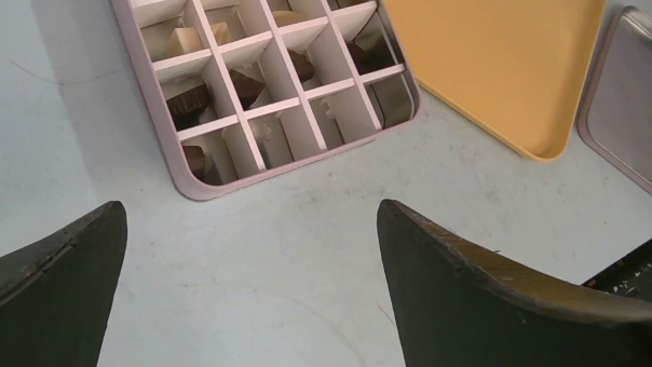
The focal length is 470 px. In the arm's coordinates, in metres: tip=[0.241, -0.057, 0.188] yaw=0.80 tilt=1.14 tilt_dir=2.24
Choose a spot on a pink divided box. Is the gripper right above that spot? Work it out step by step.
Pink divided box: at (149, 82)
Where the gripper would land: (181, 239)
Error right in the image ≈ -0.029 m
Error up in the image ≈ 0.097 m
Image right, in the arm's axes = (cos(yaw), sin(yaw)) = (cos(0.80), sin(0.80)) = (0.697, 0.717)
Image up, in the arm's axes = (-sin(yaw), cos(yaw)) = (-0.717, 0.697)
Move = error right × image right + error up × image up = -0.029 × (0.697, 0.717) + 0.097 × (-0.717, 0.697) = (-0.090, 0.047) m
Target = tip + move = (0.241, -0.057) + (-0.090, 0.047) = (0.151, -0.010) m
Length of the move = √((-0.090)² + 0.047²) = 0.102 m
Lined up (within 0.02 m)? 0.102 ≥ 0.02, so no
